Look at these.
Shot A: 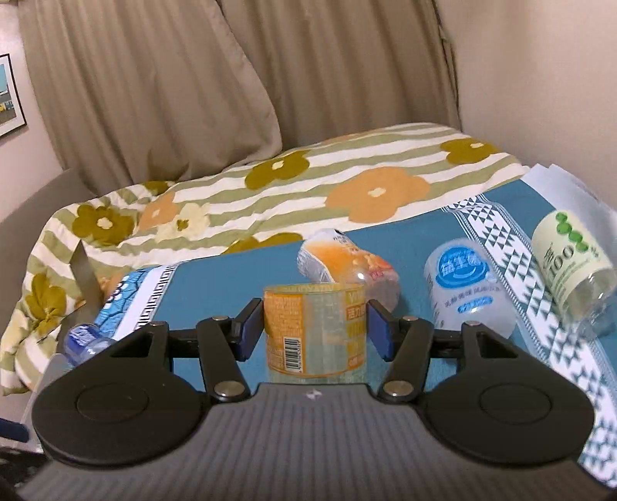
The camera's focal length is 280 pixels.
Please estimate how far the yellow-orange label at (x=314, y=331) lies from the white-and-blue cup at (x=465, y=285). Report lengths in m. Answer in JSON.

{"answer_m": 0.116}

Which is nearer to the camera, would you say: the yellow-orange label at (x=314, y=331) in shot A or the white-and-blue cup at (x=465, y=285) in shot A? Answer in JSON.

{"answer": "yellow-orange label"}

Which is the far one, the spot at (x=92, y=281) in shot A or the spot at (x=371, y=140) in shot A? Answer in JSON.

{"answer": "spot at (x=371, y=140) in shot A"}

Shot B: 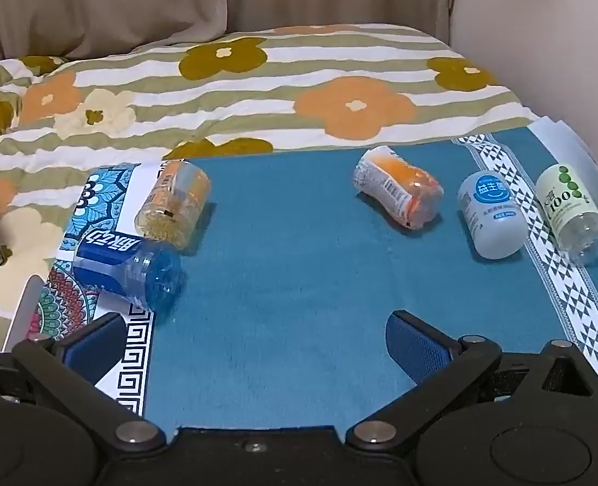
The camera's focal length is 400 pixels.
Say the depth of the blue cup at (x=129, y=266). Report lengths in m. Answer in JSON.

{"answer_m": 0.318}

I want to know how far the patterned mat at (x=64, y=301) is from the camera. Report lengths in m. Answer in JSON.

{"answer_m": 0.357}

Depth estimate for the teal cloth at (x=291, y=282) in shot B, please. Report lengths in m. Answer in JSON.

{"answer_m": 0.381}

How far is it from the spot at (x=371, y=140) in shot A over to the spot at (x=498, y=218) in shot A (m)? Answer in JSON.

{"answer_m": 0.850}

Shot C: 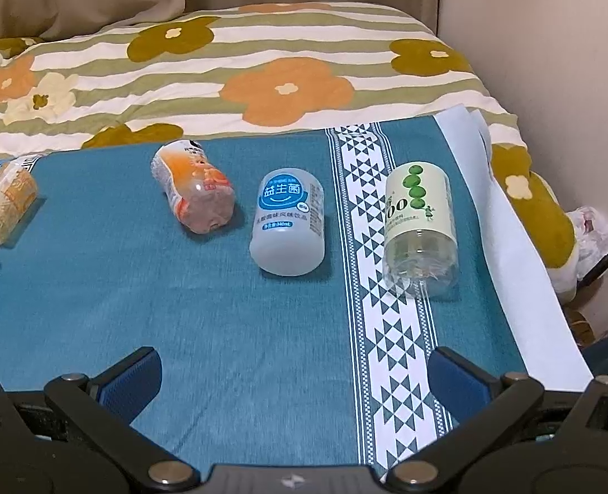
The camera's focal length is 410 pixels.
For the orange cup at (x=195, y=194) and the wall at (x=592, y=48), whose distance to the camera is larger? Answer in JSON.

{"answer": "wall"}

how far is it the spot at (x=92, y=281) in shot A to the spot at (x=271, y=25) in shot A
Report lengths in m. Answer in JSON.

{"answer_m": 1.273}

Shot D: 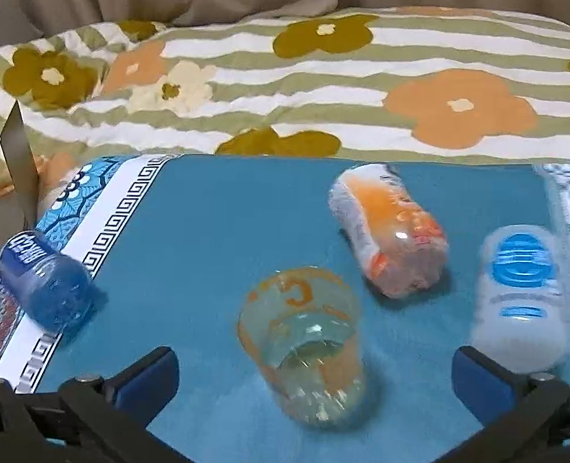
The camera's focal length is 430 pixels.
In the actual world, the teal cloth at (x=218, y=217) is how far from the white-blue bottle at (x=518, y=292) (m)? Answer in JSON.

{"answer_m": 0.263}

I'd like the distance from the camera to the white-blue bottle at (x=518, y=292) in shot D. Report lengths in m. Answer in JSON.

{"answer_m": 0.212}

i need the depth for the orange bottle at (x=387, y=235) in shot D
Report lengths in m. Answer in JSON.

{"answer_m": 0.264}

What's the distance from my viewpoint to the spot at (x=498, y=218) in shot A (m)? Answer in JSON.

{"answer_m": 0.296}

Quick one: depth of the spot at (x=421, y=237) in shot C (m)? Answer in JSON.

{"answer_m": 0.316}

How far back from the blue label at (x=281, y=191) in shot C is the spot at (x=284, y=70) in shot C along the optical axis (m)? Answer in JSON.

{"answer_m": 0.587}

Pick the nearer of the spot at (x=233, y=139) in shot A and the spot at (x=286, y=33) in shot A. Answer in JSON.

{"answer": "spot at (x=286, y=33) in shot A"}

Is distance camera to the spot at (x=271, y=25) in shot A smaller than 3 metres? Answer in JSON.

{"answer": true}

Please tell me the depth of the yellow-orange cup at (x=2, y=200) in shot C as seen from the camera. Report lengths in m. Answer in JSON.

{"answer_m": 0.366}

